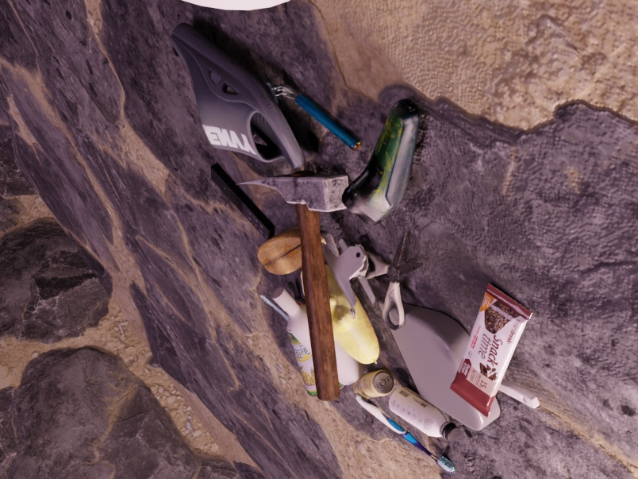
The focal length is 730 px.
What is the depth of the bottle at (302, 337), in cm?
108.1
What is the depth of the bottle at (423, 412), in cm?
101.9
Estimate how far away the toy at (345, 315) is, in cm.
102.2
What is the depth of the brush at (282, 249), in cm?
106.8
